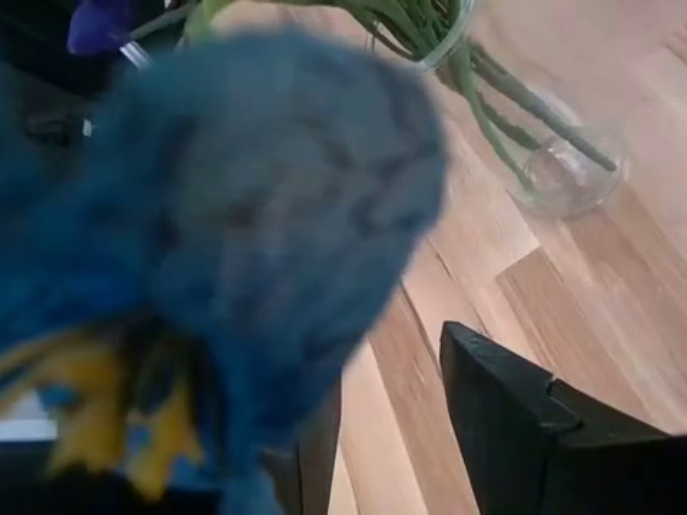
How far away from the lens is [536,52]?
28.3cm

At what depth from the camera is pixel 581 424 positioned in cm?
5.9

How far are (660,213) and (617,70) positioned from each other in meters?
0.09

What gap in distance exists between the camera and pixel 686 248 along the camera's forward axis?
0.21 metres

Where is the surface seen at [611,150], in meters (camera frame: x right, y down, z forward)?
(0.141, -0.056, 0.238)

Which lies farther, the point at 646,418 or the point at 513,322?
the point at 513,322

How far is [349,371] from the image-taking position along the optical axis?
0.33 meters

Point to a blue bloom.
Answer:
(173, 215)

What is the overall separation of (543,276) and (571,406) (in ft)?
0.66

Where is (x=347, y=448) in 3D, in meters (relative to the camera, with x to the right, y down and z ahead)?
(0.003, 0.131, 0.319)

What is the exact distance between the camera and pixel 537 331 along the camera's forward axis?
0.24m

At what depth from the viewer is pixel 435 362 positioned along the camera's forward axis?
28.4cm

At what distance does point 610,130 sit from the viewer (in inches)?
9.50

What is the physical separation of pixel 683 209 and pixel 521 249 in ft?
0.26

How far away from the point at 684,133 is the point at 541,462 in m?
0.23

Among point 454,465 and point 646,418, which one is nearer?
point 646,418

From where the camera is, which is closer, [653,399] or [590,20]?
[653,399]

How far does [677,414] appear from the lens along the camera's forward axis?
19.5cm
